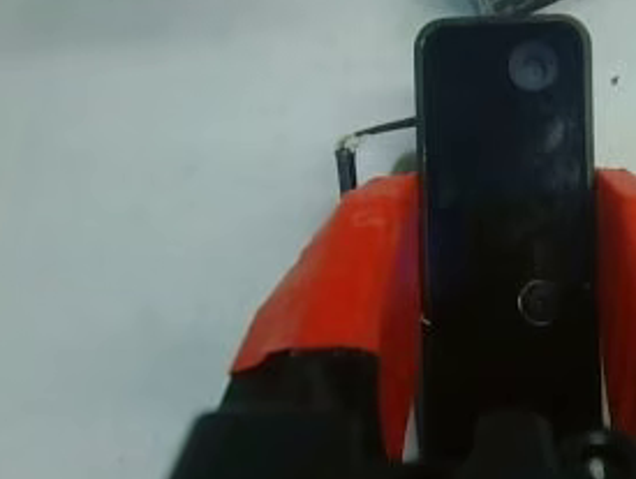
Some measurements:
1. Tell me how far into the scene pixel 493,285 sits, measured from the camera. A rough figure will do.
~11 cm
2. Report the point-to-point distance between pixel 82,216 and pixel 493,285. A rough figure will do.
~12 cm
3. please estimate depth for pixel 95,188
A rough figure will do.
~19 cm
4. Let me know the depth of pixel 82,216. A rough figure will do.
~19 cm
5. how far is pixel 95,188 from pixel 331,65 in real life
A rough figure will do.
~7 cm
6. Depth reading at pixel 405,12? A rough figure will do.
~17 cm
